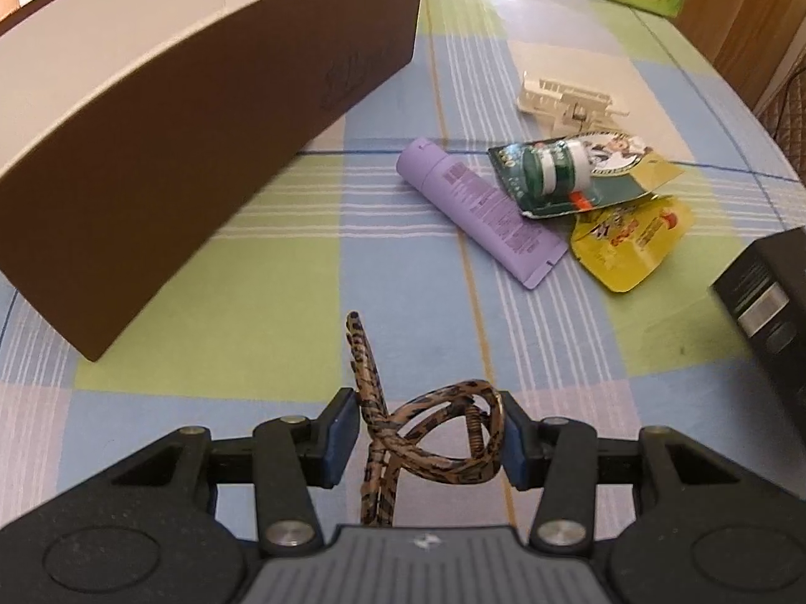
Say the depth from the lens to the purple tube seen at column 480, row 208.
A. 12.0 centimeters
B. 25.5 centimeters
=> B
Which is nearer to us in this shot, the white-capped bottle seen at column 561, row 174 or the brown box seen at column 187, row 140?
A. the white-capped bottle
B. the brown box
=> B
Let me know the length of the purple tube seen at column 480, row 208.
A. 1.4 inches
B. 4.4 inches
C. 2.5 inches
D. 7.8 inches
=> B
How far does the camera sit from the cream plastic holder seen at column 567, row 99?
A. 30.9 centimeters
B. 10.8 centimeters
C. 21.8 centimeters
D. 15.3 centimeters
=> A
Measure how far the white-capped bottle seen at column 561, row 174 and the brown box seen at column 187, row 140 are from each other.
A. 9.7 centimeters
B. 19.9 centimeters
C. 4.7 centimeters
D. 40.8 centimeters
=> B
